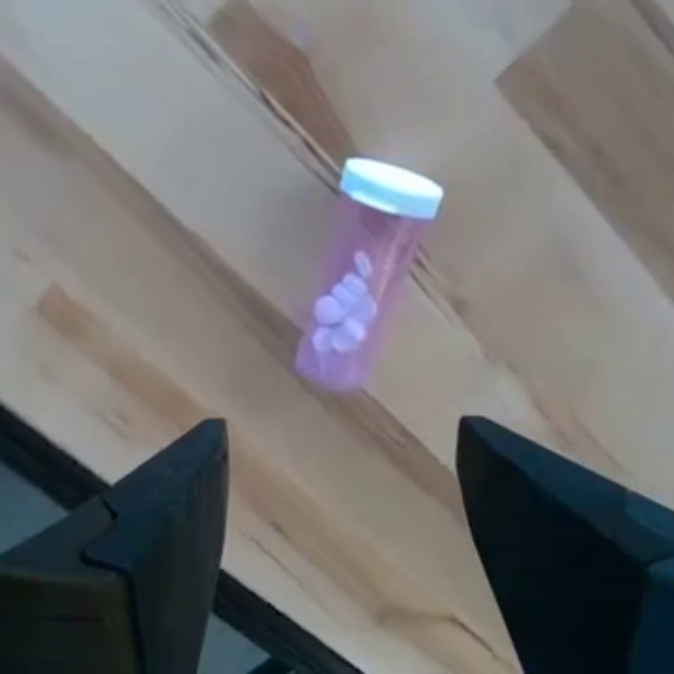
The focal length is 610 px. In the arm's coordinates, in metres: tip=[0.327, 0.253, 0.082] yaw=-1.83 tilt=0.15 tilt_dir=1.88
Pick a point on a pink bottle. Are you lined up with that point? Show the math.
Pink bottle: pixel (352, 283)
Going straight down, the gripper lands at: (362, 290)
Error right in the image ≈ -0.002 m
Error up in the image ≈ 0.001 m
Image right, in the arm's axes = (cos(yaw), sin(yaw)) = (cos(-1.83), sin(-1.83)) = (-0.256, -0.967)
Image up, in the arm's axes = (-sin(yaw), cos(yaw)) = (0.967, -0.256)
Move = error right × image right + error up × image up = -0.002 × (-0.256, -0.967) + 0.001 × (0.967, -0.256) = (0.001, 0.002) m
Goal = tip + move = (0.327, 0.253) + (0.001, 0.002) = (0.328, 0.255) m
Length of the move = √(0.001² + 0.002²) = 0.002 m
Lined up (within 0.02 m)? 0.002 < 0.02, so yes
